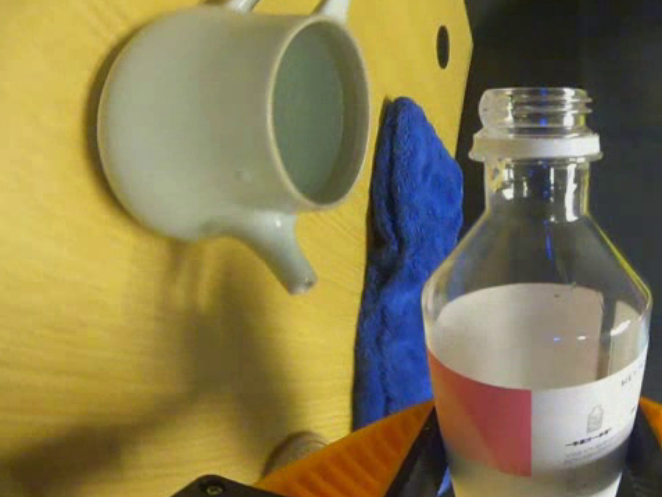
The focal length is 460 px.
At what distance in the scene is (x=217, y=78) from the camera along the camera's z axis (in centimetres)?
8.5

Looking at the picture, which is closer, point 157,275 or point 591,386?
point 591,386

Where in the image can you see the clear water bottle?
[535, 357]

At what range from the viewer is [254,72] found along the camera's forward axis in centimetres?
8.1

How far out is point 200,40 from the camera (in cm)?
8.8

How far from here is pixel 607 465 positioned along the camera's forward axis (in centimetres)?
9.0

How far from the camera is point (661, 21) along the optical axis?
0.464 meters

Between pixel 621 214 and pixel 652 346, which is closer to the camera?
pixel 652 346

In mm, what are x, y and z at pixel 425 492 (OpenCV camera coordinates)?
(18, 78, 108)

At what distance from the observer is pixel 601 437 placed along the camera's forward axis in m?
0.085

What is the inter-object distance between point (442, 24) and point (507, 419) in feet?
1.832

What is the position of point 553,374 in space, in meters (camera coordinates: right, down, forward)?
(0.044, 0.031, 0.082)

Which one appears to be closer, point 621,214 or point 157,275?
point 157,275

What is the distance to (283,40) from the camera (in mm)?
82

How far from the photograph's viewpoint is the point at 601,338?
79 millimetres

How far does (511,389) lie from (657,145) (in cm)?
52.2

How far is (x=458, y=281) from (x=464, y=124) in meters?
0.533

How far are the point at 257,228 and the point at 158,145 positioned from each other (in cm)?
3.1
